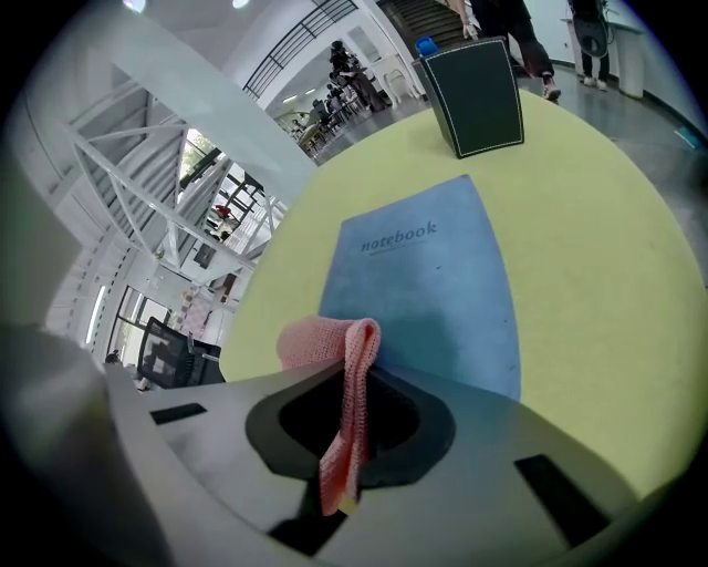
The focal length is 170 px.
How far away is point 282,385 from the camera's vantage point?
0.07 m

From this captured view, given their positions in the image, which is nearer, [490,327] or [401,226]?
[490,327]

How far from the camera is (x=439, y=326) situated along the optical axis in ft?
0.30

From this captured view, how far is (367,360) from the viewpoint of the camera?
0.313 feet

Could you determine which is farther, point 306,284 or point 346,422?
point 306,284

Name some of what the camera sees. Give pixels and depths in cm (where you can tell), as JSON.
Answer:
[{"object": "pink cloth", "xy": [335, 346], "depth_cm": 10.9}, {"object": "black box", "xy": [475, 94]}, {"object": "blue notebook", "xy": [430, 282], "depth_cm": 10.5}]

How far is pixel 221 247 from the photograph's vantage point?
0.70m

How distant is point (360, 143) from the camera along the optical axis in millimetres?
367

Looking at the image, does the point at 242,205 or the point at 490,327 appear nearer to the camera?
the point at 490,327

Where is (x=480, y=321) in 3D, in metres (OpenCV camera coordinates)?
(0.068, 0.023, 0.078)

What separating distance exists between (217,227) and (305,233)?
5.80 m

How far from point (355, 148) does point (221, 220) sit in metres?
5.70

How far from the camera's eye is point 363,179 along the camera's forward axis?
249 mm

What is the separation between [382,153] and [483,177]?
20.6cm

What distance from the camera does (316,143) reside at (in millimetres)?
3160

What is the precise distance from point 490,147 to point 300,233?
0.993 ft

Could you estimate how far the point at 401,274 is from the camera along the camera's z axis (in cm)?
12.2

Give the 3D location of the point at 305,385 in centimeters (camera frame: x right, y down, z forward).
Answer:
(-2.3, 4.9, 6.8)
